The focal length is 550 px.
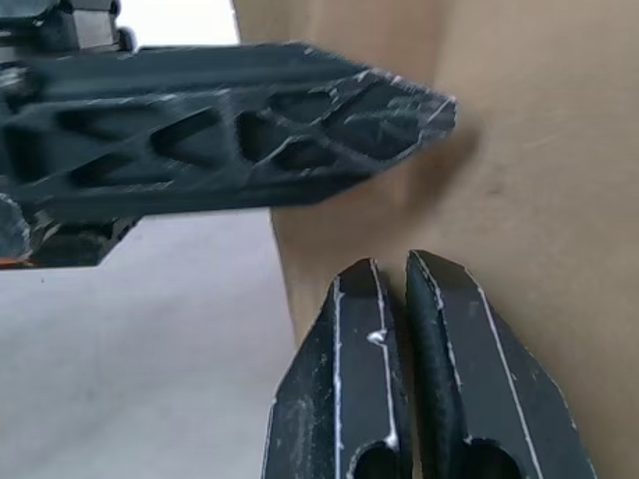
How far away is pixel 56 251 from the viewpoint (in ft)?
0.357

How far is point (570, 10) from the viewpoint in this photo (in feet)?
0.275

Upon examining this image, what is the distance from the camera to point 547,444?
0.195ft

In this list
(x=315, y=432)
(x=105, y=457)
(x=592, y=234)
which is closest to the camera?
(x=315, y=432)

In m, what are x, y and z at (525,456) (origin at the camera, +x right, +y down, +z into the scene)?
(0.022, 0.023, 0.058)

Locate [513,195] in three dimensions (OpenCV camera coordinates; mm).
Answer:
(33, -8, 93)

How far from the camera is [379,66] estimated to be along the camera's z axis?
10.4 cm

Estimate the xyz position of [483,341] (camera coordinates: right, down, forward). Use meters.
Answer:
(0.021, 0.013, 0.069)

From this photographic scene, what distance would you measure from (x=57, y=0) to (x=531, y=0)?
0.082m

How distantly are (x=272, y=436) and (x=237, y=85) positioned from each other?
0.053 m

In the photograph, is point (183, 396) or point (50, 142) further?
point (183, 396)

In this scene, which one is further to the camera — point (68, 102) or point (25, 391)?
point (25, 391)

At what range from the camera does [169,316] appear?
0.207 meters

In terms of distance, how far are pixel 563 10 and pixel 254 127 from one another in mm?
53

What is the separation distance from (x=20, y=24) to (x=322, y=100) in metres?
0.055

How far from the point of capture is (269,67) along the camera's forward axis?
0.088m

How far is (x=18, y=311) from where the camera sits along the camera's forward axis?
0.221 metres

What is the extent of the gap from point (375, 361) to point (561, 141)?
4.9cm

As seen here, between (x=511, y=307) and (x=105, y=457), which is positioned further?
(x=105, y=457)

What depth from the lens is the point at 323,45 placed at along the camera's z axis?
0.348ft

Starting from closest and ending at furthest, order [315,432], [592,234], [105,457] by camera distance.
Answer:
[315,432], [592,234], [105,457]

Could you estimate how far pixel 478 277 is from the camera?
92 millimetres

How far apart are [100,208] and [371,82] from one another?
2.03 inches
